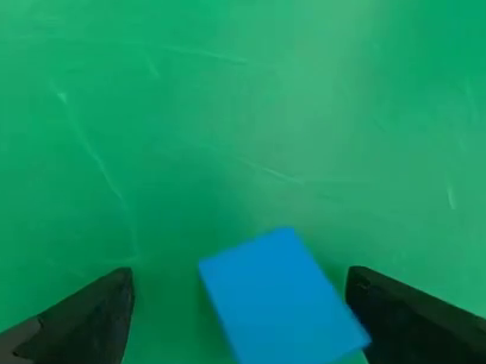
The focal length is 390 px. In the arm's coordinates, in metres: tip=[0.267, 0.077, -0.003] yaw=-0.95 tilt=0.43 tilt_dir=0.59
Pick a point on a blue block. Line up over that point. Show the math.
Blue block: at (283, 309)
Spot straight below the gripper: (237, 279)
Gap right in the picture ≈ 0.009 m
Gap up in the picture ≈ -0.006 m
Picture right, in the arm's axes = (cos(yaw), sin(yaw)) = (cos(-0.95), sin(-0.95)) = (0.582, -0.813)
Picture up, in the arm's axes = (-sin(yaw), cos(yaw)) = (0.813, 0.582)
Move = gap right × picture right + gap up × picture up = 0.009 × (0.582, -0.813) + (-0.006) × (0.813, 0.582) = (0.000, -0.011) m
Target = tip + move = (0.267, 0.077) + (0.000, -0.011) = (0.267, 0.066) m
Length of the move = √(0.000² + (-0.011)²) = 0.011 m
Lined up before moving (within 0.02 m)? 0.011 < 0.02, so yes
